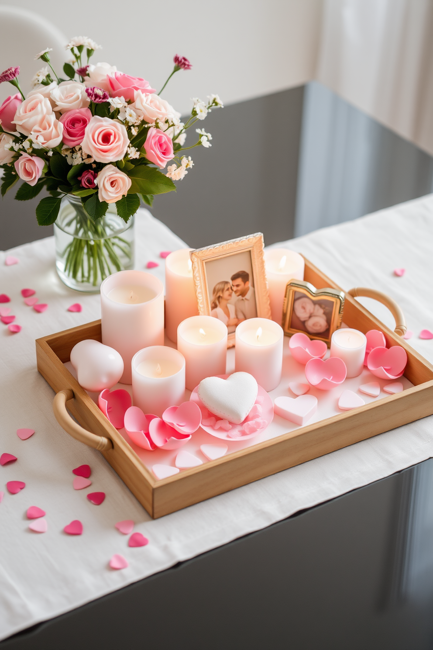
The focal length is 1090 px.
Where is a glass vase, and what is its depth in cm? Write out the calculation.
Position in the image: (91, 246)
Edges: (76, 196), (98, 290)
Apparent span = sqrt((98 - 76)^2 + (290 - 196)^2) = 97 px
True span ≈ 13.9 cm
Depth = focal length * true span / apparent span = 1090 * 13.9 / 97 = 156.2 cm
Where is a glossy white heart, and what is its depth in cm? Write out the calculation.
Position in the image: (229, 395)
Edges: (198, 394), (256, 395)
Apparent span = sqrt((256 - 198)^2 + (395 - 394)^2) = 58 px
True span ≈ 7.1 cm
Depth = focal length * true span / apparent span = 1090 * 7.1 / 58 = 133.4 cm
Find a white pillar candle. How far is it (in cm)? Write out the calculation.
Position in the image: (132, 314)
Edges: (128, 383), (134, 271)
Apparent span = sqrt((134 - 128)^2 + (383 - 271)^2) = 112 px
True span ≈ 14.5 cm
Depth = focal length * true span / apparent span = 1090 * 14.5 / 112 = 141.1 cm
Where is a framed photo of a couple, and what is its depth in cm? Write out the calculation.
Position in the image: (231, 281)
Edges: (230, 240), (233, 344)
Apparent span = sqrt((233 - 230)^2 + (344 - 240)^2) = 104 px
True span ≈ 13.9 cm
Depth = focal length * true span / apparent span = 1090 * 13.9 / 104 = 145.7 cm
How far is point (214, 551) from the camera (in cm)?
121.9
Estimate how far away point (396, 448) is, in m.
1.349
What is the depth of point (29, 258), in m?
1.672
